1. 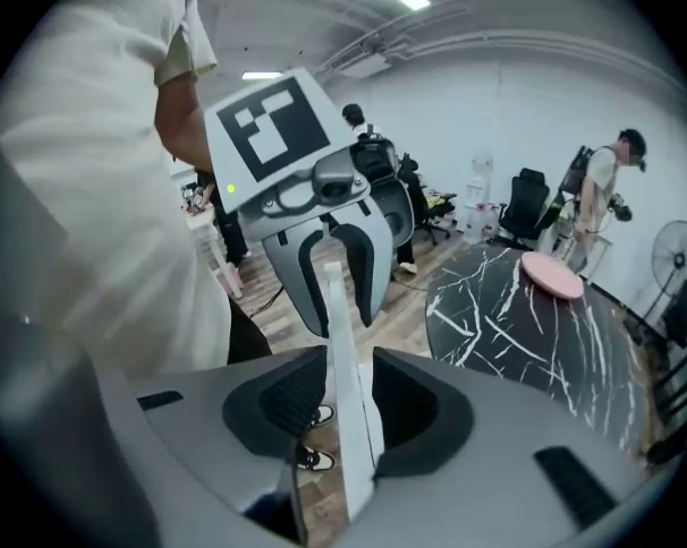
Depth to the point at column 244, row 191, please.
about 0.09 m
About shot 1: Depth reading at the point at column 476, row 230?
about 1.91 m
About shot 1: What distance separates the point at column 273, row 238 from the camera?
about 0.13 m
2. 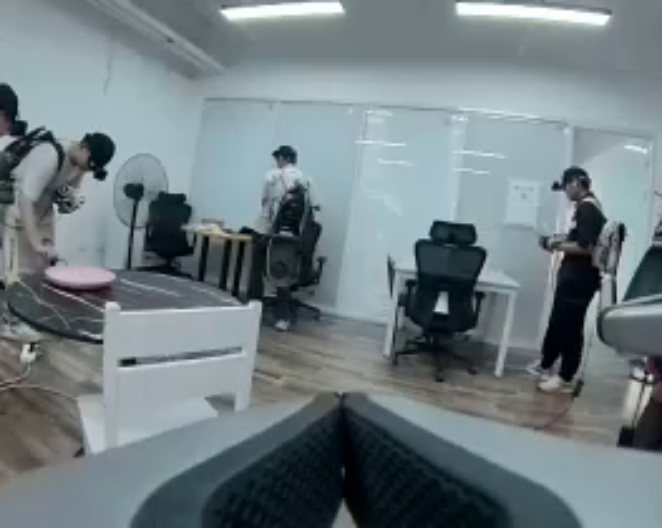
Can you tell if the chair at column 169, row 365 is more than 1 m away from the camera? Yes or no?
no
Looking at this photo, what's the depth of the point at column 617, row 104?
about 3.16 m
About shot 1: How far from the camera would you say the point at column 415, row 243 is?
about 2.07 m
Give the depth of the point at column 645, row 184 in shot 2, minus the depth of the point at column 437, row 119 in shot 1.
1.26 m
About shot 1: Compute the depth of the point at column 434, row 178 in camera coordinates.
about 2.44 m
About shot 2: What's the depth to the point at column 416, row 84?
about 3.74 m
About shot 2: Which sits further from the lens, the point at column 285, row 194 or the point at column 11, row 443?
the point at column 285, row 194
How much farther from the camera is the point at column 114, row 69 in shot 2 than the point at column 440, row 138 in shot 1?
1.30 m
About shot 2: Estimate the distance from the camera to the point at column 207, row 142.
about 4.48 m
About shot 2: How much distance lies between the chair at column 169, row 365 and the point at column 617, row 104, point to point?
about 4.49 m
